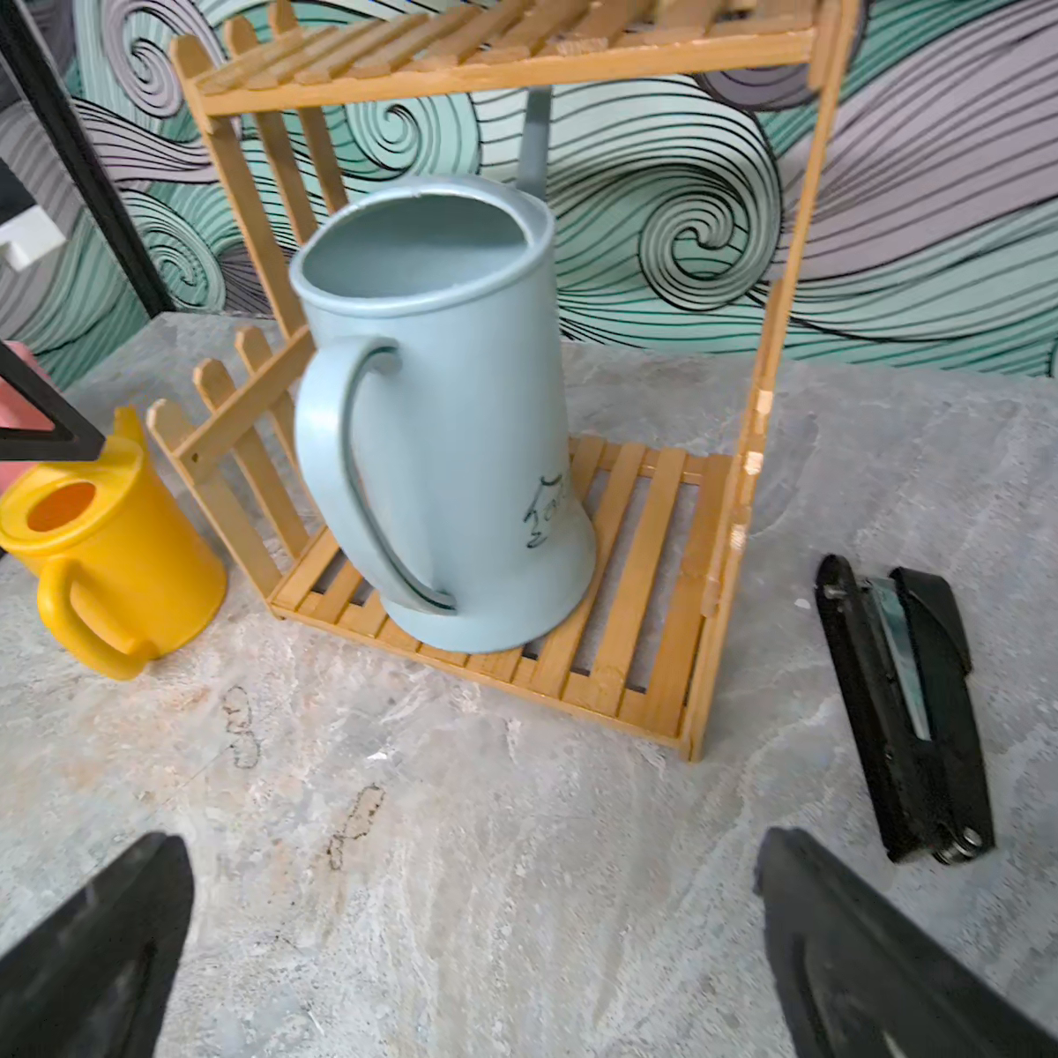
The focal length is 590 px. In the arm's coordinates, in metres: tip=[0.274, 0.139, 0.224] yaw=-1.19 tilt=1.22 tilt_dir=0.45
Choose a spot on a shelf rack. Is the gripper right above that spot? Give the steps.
Shelf rack: at (519, 41)
Going straight down, the gripper lands at: (553, 1026)
Gap right in the picture: about 0.028 m (as if seen from straight overhead; perspective puts the point's pixel left of the landing spot)
Gap up in the picture: about 0.257 m
Picture right, in the arm's axes = (cos(yaw), sin(yaw)) = (cos(-1.19), sin(-1.19)) = (0.372, -0.928)
Picture up, in the arm's axes = (-sin(yaw), cos(yaw)) = (0.928, 0.372)
Move = gap right * picture right + gap up * picture up = 0.028 * (0.372, -0.928) + 0.257 * (0.928, 0.372) = (0.249, 0.070) m
New position = tip + move = (0.274, 0.139) + (0.249, 0.070) = (0.523, 0.209) m
Length of the move = sqrt(0.249^2 + 0.070^2) = 0.259 m
Lined up (within 0.02 m)? 0.259 >= 0.02, so no
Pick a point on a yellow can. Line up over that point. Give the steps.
Yellow can: at (96, 526)
Going straight down, the gripper lands at: (553, 1026)
Gap right in the picture: about -0.241 m
Gap up in the picture: about 0.206 m
Picture right, in the arm's axes = (cos(yaw), sin(yaw)) = (cos(-1.19), sin(-1.19)) = (0.372, -0.928)
Picture up, in the arm's axes = (-sin(yaw), cos(yaw)) = (0.928, 0.372)
Move = gap right * picture right + gap up * picture up = -0.241 * (0.372, -0.928) + 0.206 * (0.928, 0.372) = (0.102, 0.300) m
New position = tip + move = (0.274, 0.139) + (0.102, 0.300) = (0.376, 0.439) m
Length of the move = sqrt(0.102^2 + 0.300^2) = 0.317 m
Lined up before the move (within 0.02 m)? 0.317 >= 0.02, so no
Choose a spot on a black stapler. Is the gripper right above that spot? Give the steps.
Black stapler: at (890, 619)
Going straight down, the gripper lands at: (553, 1026)
Gap right in the picture: about 0.199 m
Gap up in the picture: about 0.161 m
Picture right, in the arm's axes = (cos(yaw), sin(yaw)) = (cos(-1.19), sin(-1.19)) = (0.372, -0.928)
Picture up, in the arm's axes = (-sin(yaw), cos(yaw)) = (0.928, 0.372)
Move = gap right * picture right + gap up * picture up = 0.199 * (0.372, -0.928) + 0.161 * (0.928, 0.372) = (0.223, -0.125) m
New position = tip + move = (0.274, 0.139) + (0.223, -0.125) = (0.497, 0.014) m
Length of the move = sqrt(0.223^2 + (-0.125)^2) = 0.256 m
Lined up (within 0.02 m)? 0.256 >= 0.02, so no
